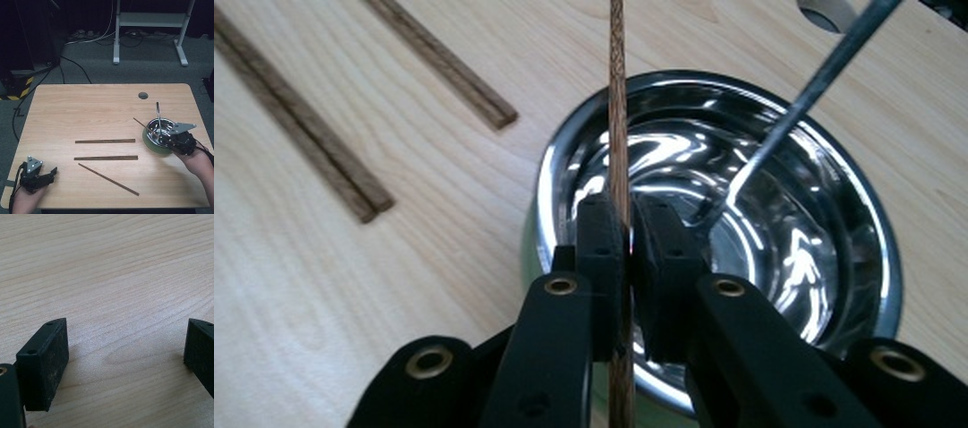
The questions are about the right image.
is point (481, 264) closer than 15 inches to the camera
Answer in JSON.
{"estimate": true}
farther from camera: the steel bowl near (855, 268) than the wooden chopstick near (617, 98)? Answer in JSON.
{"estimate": true}
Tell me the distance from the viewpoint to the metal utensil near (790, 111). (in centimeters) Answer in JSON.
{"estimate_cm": 16.4}
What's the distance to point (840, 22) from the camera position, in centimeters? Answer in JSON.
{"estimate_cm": 28.8}
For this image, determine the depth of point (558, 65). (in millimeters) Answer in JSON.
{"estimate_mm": 226}
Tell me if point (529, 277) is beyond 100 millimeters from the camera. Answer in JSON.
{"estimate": true}
